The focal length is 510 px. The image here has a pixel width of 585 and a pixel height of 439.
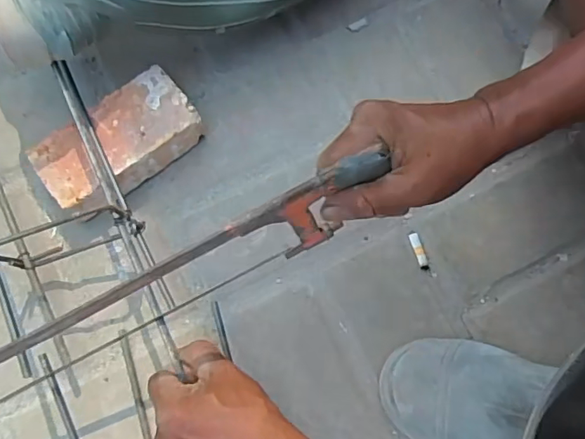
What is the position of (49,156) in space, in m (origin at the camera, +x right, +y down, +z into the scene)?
(-0.228, -0.059, 0.480)

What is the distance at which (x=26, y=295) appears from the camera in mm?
489

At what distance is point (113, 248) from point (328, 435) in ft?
0.89

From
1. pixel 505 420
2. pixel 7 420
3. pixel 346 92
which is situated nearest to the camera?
pixel 505 420

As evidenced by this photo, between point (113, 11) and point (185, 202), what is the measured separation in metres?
0.18

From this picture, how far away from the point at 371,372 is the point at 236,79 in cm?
33.0

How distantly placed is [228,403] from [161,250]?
19.2 centimetres

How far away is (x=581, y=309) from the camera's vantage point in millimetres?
488

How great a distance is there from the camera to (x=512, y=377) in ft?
1.37

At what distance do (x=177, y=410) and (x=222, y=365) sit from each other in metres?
0.05

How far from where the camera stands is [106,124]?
492 millimetres

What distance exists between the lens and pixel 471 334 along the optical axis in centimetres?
48.7

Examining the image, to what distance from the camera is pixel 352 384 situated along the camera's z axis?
47.7 cm

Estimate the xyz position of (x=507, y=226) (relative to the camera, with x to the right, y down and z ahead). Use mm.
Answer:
(213, 7, 505)

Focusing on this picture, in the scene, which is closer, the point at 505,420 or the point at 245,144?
the point at 505,420

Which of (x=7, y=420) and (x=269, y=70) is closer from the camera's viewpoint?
(x=7, y=420)

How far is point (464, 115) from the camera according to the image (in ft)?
1.07

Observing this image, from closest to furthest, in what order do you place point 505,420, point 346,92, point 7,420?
point 505,420 → point 7,420 → point 346,92

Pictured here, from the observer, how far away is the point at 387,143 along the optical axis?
31.3 centimetres

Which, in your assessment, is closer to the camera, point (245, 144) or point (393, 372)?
point (393, 372)

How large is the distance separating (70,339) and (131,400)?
82 mm

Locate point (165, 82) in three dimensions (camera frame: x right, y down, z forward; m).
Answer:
(-0.125, -0.135, 0.503)

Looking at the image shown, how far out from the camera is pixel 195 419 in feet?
1.13
